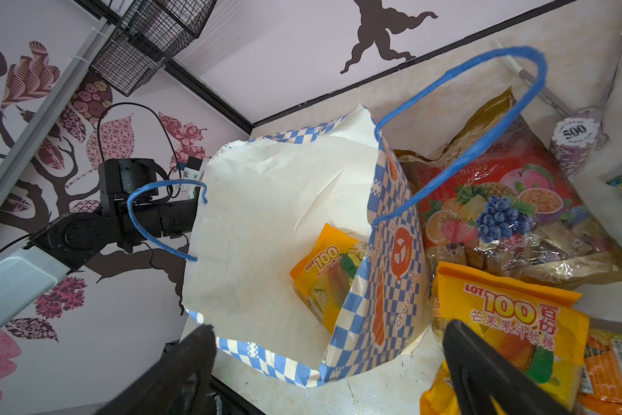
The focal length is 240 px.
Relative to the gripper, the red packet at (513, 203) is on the right.
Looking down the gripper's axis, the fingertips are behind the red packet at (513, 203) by 18.8cm.
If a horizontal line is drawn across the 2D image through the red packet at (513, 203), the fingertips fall below it.
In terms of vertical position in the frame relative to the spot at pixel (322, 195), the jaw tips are further down.
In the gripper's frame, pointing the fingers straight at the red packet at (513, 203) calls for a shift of 22.6cm right and 4.6cm down.
